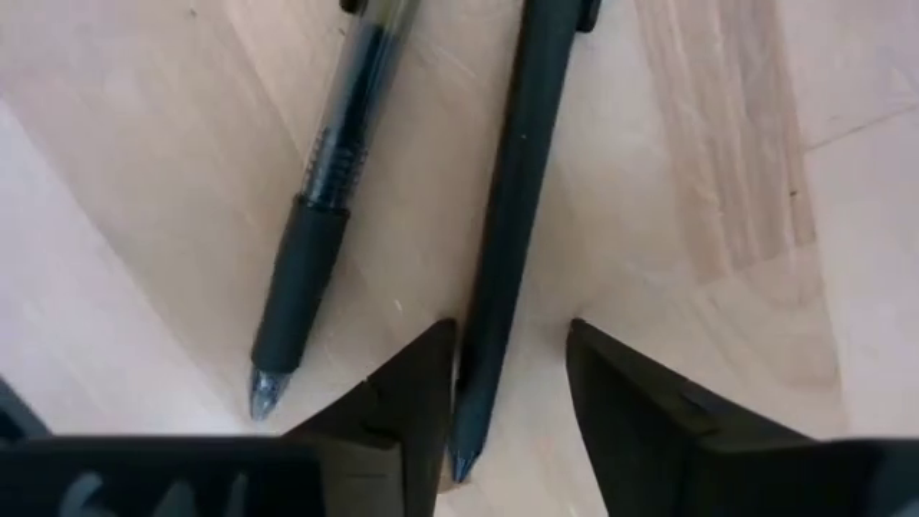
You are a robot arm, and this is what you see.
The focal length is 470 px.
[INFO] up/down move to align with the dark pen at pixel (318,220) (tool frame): 3 centimetres up
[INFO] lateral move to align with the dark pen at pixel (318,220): 4 centimetres left
